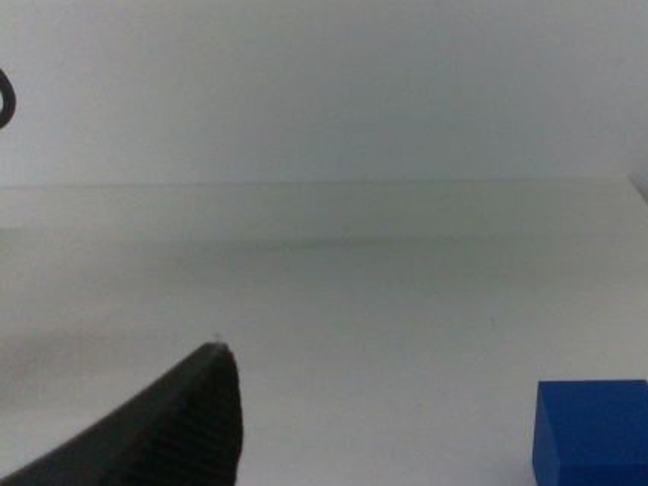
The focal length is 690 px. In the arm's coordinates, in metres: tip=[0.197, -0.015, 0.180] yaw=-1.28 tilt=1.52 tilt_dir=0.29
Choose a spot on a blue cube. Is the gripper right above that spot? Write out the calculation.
Blue cube: at (597, 429)
Going straight down, the gripper lands: below the image
Error right in the image ≈ 0.067 m
Error up in the image ≈ 0.128 m
Image right, in the arm's axes = (cos(yaw), sin(yaw)) = (cos(-1.28), sin(-1.28)) = (0.287, -0.958)
Image up, in the arm's axes = (-sin(yaw), cos(yaw)) = (0.958, 0.287)
Move = error right × image right + error up × image up = 0.067 × (0.287, -0.958) + 0.128 × (0.958, 0.287) = (0.142, -0.027) m
Target = tip + move = (0.197, -0.015) + (0.142, -0.027) = (0.339, -0.042) m
Distance to move = √(0.142² + (-0.027)²) = 0.145 m
Lined up (within 0.02 m)? 0.145 ≥ 0.02, so no
